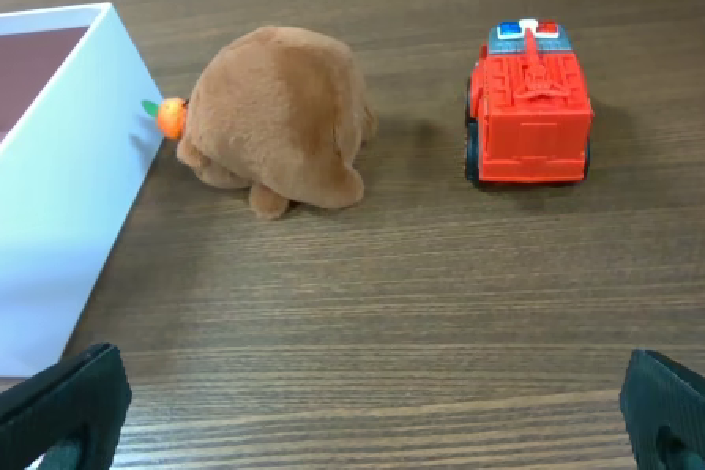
Do you need to move left to be aligned with the truck at x=532, y=104? Answer yes or no. No
how far to the plush at x=279, y=115 from the fingertips
(Unit: inches) Digits only. 7.0
In gripper-forward terms, how far away is the truck at x=532, y=104 from the tips? (Unit: inches) Digits only. 6.2
Give the vertical distance between the gripper's pointing direction and the truck at x=532, y=104 in the hand-mounted camera view. (Unit: inches) up by 0.3
